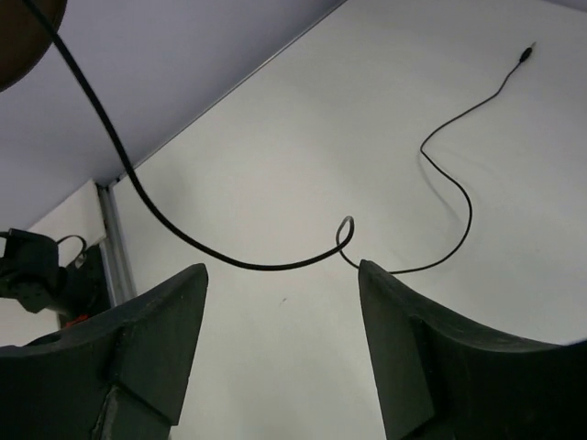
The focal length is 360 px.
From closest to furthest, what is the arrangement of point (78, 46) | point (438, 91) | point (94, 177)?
1. point (438, 91)
2. point (78, 46)
3. point (94, 177)

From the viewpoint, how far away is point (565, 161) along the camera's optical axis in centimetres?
36.1

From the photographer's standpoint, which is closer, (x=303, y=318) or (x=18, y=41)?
(x=18, y=41)

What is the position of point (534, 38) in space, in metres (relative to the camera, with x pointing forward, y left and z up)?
(0.452, -0.301, 0.233)

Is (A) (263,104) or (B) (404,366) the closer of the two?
(B) (404,366)

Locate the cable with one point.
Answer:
(229, 261)

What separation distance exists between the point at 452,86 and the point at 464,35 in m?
0.098

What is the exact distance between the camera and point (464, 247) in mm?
364

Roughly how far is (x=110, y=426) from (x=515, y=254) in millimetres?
364

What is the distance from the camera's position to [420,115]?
0.469 m

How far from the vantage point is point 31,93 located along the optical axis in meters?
0.602

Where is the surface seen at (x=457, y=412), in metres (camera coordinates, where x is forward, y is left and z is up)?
(0.062, -0.028, -0.033)

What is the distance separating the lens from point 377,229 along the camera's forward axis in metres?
0.416

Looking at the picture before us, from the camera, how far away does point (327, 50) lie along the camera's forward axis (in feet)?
2.048

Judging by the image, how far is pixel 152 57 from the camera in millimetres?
650

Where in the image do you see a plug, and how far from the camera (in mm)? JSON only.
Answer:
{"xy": [526, 53], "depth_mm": 441}

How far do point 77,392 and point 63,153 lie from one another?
2.509 feet

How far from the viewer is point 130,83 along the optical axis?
26.04 inches

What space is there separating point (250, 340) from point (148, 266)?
0.230 metres
